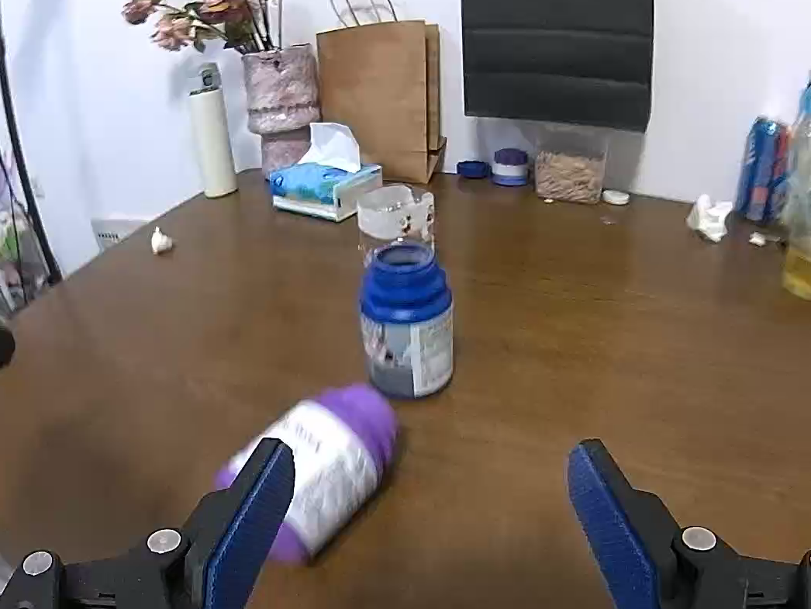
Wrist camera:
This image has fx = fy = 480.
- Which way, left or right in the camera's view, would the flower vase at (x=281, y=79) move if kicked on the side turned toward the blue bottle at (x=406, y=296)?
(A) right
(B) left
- (B) left
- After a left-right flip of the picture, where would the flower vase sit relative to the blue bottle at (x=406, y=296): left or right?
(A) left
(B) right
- (B) right
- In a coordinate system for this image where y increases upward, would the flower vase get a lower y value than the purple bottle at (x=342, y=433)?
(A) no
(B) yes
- (A) no
